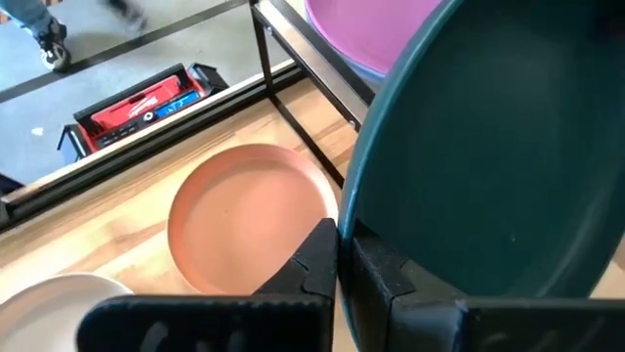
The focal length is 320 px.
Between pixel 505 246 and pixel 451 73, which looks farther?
pixel 505 246

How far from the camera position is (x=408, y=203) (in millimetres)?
120

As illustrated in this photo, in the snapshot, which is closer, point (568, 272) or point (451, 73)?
point (451, 73)

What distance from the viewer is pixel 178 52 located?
5.399ft

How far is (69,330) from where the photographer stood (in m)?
0.31

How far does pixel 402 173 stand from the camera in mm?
117

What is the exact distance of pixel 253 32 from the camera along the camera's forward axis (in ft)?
5.66

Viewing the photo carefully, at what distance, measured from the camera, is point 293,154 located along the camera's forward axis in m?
0.39

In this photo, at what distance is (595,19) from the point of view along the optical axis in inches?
4.86

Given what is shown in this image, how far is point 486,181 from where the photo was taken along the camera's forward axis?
139 millimetres

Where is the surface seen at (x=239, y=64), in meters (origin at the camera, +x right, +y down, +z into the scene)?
(-0.384, -0.588, 1.620)

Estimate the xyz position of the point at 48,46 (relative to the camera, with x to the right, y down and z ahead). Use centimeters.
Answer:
(-128.4, -63.8, 151.0)

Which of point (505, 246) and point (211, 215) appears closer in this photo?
point (505, 246)

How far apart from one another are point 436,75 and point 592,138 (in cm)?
10.3

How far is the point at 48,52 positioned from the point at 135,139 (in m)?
1.67

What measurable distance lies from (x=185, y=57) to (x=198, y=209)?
1.52 meters

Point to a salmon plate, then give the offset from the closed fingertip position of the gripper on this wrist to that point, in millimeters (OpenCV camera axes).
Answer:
[249, 215], offset (-86, 24, 258)

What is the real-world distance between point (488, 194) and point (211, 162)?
31.0 cm
